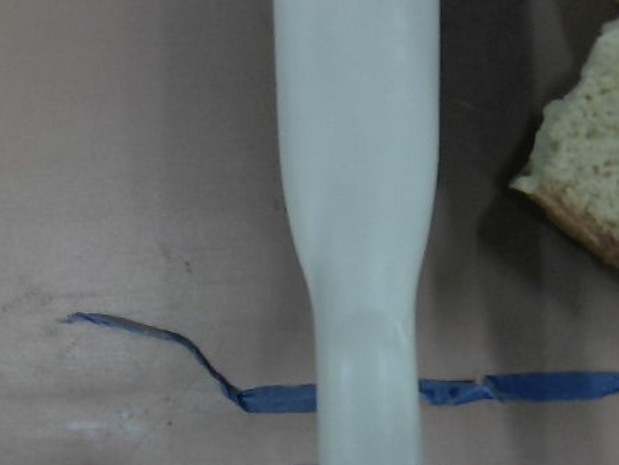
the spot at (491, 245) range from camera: 21.3 cm.
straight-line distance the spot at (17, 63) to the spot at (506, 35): 16.4 cm.
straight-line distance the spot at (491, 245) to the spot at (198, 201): 10.0 cm.
